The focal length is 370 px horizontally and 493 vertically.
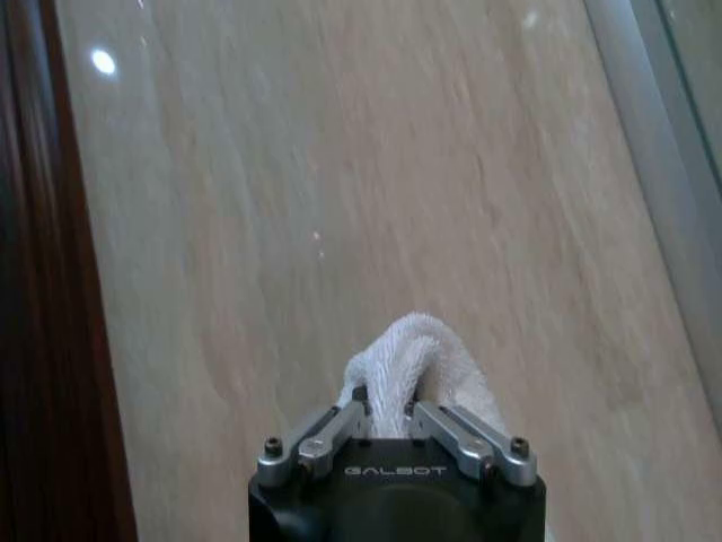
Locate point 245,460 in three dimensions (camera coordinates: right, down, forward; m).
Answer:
(-0.096, 0.113, 0.298)

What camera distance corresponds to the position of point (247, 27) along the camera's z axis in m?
0.340

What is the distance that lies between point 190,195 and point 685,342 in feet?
1.429

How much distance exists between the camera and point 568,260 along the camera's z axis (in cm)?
32.4

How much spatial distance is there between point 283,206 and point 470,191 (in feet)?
0.545

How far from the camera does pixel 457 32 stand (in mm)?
345

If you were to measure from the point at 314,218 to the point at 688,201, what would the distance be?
0.308m

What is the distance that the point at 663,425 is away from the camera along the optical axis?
1.010 feet

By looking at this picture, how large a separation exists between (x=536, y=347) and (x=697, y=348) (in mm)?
130

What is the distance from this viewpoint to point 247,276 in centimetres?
31.5

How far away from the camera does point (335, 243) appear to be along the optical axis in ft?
1.052

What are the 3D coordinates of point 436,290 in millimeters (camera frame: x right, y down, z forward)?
(62, 10, 319)

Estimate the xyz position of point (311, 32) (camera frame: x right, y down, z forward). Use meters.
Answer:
(-0.048, -0.168, 0.341)

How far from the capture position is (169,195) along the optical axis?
0.320 meters

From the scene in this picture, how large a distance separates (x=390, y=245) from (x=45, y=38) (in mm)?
324

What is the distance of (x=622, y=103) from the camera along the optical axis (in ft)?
1.074

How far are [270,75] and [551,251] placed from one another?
27.8 centimetres

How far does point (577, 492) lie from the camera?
11.96 inches
